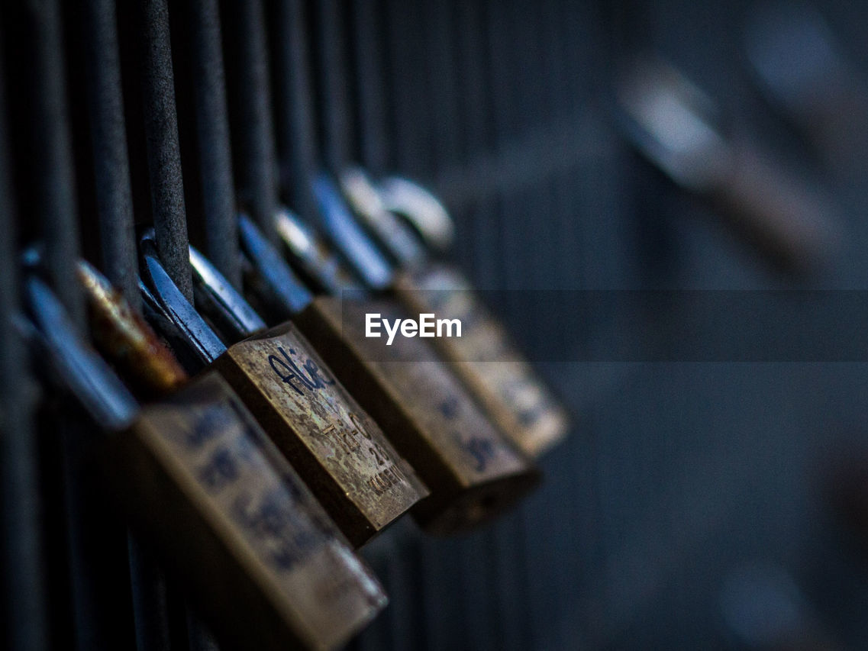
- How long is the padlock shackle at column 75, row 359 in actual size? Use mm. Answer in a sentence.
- I'd guess 26 millimetres.
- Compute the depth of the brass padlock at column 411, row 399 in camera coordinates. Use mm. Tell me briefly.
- 226 millimetres, roughly.
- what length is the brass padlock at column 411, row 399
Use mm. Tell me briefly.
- Somewhere around 64 millimetres.
